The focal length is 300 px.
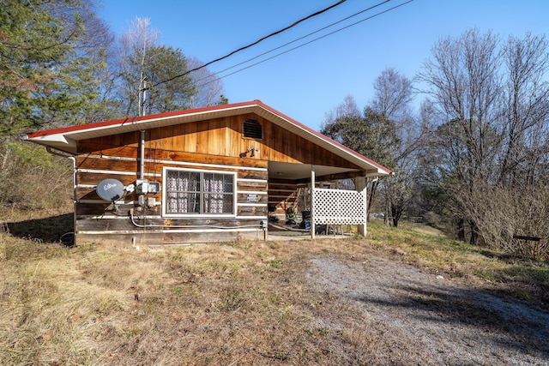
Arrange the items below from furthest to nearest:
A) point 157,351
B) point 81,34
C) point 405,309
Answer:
1. point 81,34
2. point 405,309
3. point 157,351

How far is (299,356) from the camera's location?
2.86 meters

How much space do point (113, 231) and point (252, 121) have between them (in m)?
4.77

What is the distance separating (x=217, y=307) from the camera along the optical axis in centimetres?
399

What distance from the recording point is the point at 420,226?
26.2m

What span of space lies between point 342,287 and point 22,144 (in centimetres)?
1026

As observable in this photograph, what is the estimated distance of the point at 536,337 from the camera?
359cm

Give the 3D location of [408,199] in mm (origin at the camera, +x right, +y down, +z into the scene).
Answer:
(9949, 1208, 22266)

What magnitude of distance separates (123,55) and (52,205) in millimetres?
11635

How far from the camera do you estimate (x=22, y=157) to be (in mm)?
8938

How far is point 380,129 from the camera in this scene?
20.3 meters

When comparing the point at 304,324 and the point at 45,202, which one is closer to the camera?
the point at 304,324

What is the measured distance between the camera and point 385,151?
20.3m

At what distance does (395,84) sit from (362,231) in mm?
15692

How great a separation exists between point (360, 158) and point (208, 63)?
5569 millimetres

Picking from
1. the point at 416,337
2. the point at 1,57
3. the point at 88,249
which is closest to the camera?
the point at 416,337

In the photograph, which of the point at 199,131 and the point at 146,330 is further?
the point at 199,131

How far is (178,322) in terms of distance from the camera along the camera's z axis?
136 inches

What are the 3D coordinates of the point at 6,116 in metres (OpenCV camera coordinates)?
(-7.85, -1.96, 8.80)

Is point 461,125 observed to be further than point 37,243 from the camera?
Yes

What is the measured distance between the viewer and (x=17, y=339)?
9.00 ft

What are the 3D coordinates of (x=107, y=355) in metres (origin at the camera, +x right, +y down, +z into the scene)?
(-1.50, 1.55, 2.71)

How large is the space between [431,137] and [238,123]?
55.2ft
